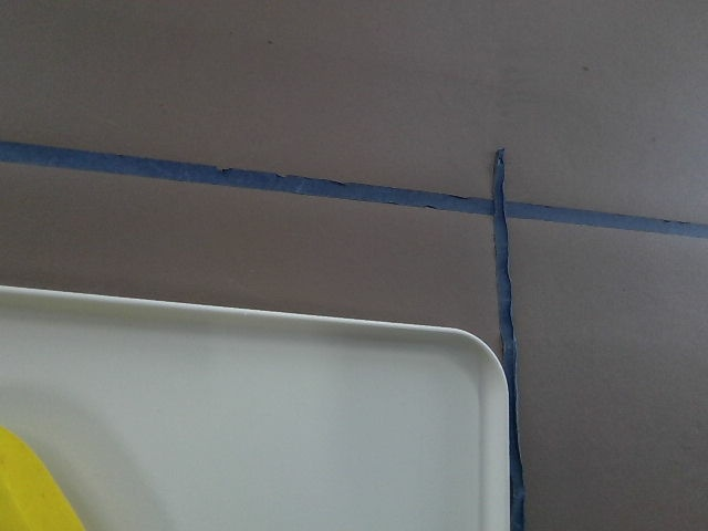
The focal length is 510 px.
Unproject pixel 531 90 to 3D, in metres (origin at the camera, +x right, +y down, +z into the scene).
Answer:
(0.118, -0.118, 0.342)

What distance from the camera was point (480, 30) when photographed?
338 mm

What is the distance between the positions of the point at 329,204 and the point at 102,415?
150 millimetres

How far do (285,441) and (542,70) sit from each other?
0.289 m

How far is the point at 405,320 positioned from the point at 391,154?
96 millimetres

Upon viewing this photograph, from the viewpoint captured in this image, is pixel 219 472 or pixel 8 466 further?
pixel 219 472

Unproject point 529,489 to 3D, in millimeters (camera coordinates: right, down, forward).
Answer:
(97, 123, 286)

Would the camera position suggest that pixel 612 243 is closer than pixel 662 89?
Yes

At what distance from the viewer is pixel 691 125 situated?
0.386 metres

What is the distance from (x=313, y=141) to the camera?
0.285 meters

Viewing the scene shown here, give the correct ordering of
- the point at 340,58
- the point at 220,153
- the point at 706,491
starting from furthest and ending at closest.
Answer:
the point at 706,491 → the point at 340,58 → the point at 220,153

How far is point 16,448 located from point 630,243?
0.357 meters

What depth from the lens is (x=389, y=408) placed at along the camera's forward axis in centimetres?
26.8

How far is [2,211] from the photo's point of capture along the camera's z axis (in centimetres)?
23.0

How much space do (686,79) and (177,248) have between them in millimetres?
395

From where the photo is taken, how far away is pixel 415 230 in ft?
0.966

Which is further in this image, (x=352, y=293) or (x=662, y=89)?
(x=662, y=89)

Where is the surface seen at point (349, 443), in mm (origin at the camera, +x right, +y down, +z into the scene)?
(-3, 88, 258)

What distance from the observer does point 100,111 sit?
252 mm

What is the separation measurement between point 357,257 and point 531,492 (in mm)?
163

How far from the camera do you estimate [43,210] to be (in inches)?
9.28

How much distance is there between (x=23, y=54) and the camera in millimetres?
246

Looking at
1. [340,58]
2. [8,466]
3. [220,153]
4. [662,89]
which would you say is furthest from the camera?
[662,89]
